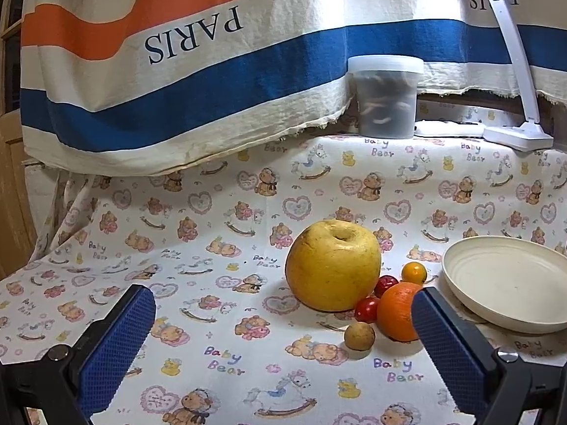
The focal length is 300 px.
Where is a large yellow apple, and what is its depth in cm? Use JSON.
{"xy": [333, 263], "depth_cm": 24.3}
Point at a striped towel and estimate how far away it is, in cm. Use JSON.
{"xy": [199, 11], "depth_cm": 30.7}
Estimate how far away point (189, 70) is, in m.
0.325
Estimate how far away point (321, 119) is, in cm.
35.3
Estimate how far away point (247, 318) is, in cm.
26.2
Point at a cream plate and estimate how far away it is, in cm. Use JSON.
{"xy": [519, 285], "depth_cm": 25.3}
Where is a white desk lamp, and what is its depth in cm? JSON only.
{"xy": [528, 136], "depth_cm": 30.9}
